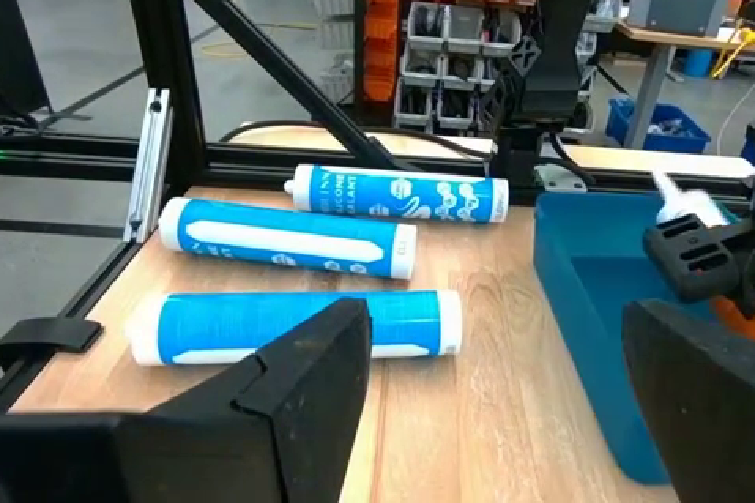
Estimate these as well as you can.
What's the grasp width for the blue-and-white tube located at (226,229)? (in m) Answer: About 0.046 m, judging by the image.
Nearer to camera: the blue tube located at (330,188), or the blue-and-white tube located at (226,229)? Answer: Looks like the blue-and-white tube.
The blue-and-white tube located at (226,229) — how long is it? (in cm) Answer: It comes to about 21.4 cm.
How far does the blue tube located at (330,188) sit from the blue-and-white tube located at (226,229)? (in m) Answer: About 0.110 m, straight-line.
